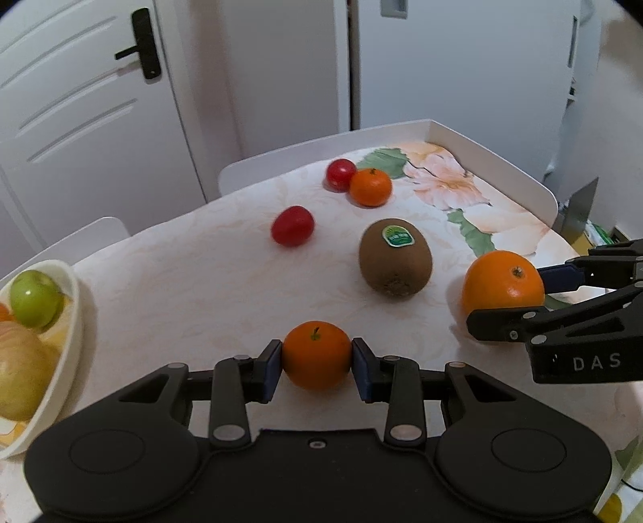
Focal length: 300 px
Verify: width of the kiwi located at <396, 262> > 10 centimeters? No.
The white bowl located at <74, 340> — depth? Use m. About 0.156 meters.
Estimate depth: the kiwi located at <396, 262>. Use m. About 0.178 meters.
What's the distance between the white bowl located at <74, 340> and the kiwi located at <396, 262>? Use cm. About 22.6 centimeters.
